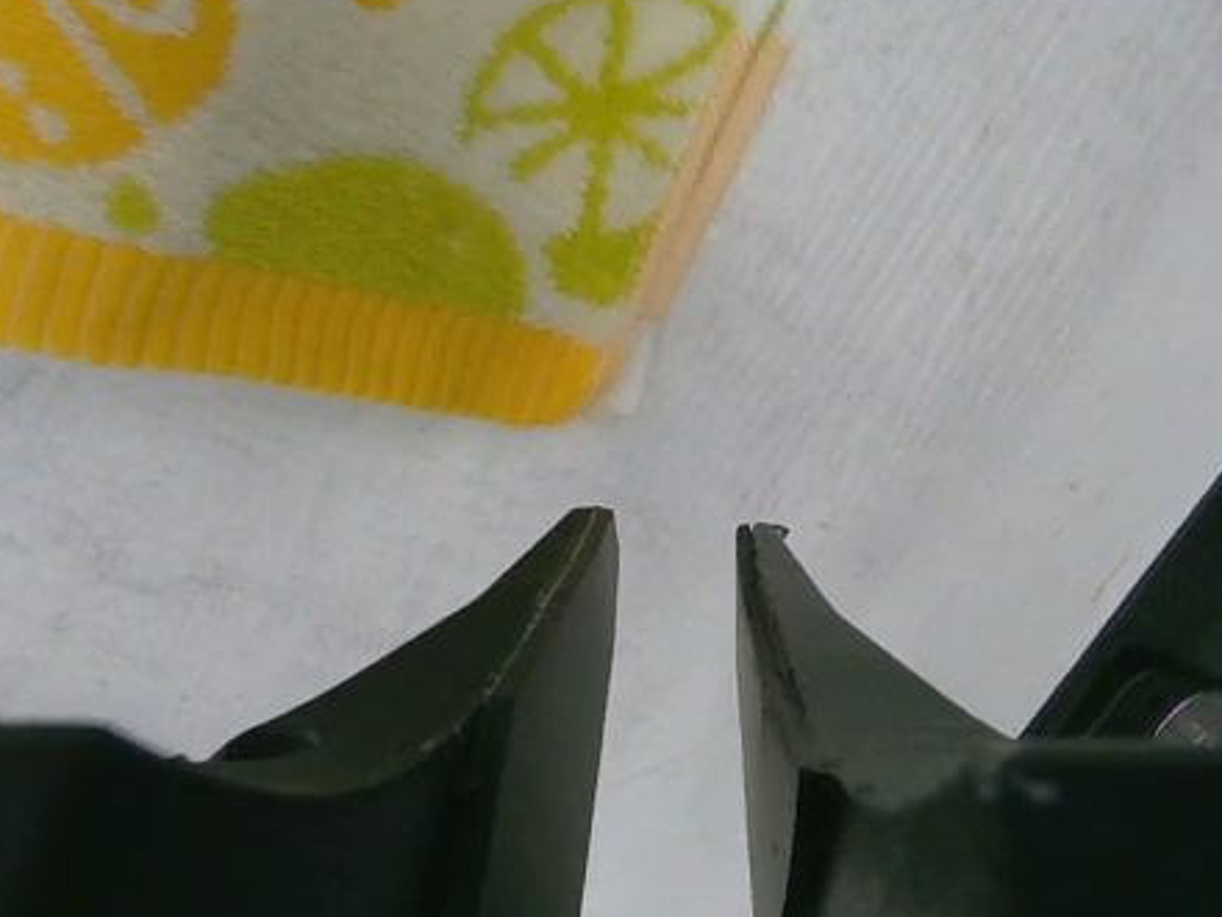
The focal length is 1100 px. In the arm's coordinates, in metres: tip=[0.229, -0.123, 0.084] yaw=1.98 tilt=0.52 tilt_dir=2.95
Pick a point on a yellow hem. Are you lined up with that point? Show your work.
Yellow hem: pixel (1, 279)
Where the gripper would land: (578, 356)
Offset right in the picture ≈ -0.090 m
Offset up in the picture ≈ 0.027 m
Picture right, in the arm's axes = (cos(yaw), sin(yaw)) = (cos(1.98), sin(1.98)) = (-0.398, 0.917)
Picture up, in the arm's axes = (-sin(yaw), cos(yaw)) = (-0.917, -0.398)
Move = offset right × picture right + offset up × picture up = -0.090 × (-0.398, 0.917) + 0.027 × (-0.917, -0.398) = (0.011, -0.093) m
Target = tip + move = (0.229, -0.123) + (0.011, -0.093) = (0.240, -0.216) m
Distance to move = √(0.011² + (-0.093)²) = 0.094 m
Lined up (within 0.02 m)? 0.094 ≥ 0.02, so no
